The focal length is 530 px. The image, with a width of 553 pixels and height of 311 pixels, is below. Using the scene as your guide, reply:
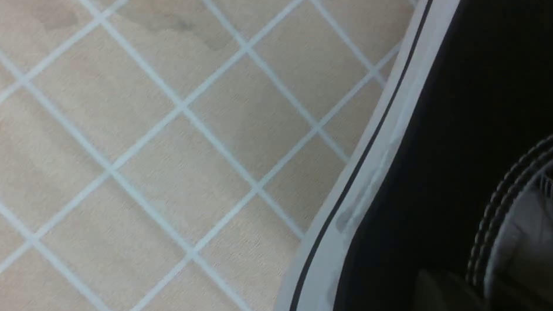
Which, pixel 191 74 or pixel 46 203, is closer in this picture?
pixel 46 203

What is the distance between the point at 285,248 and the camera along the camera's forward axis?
0.766 ft

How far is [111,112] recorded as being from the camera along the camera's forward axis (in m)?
0.22

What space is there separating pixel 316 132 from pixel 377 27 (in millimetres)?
61

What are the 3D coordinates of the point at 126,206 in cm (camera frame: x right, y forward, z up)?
(-6.2, 21.5, -2.1)

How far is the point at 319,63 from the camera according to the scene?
24.8 centimetres

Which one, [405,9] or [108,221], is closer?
[108,221]

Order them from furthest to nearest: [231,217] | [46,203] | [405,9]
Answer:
1. [405,9]
2. [231,217]
3. [46,203]

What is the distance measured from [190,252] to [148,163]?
0.04 metres

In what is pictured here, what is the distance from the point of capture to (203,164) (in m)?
0.23

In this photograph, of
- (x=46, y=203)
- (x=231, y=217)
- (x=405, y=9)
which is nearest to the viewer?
(x=46, y=203)

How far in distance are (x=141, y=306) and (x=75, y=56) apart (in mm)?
106

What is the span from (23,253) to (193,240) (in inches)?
2.62

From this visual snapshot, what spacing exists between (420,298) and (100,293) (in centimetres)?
14.1

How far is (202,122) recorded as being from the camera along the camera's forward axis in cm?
22.8

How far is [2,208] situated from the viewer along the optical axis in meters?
0.20

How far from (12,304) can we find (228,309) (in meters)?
0.09

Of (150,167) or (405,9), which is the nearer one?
(150,167)

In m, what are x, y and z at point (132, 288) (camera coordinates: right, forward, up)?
(-0.059, 0.212, -0.054)

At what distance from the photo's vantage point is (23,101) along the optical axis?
20.7cm

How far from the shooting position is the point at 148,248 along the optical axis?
8.49 inches

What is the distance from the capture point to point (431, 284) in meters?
0.11

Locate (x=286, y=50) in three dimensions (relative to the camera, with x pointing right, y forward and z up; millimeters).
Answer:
(4, 244, 48)
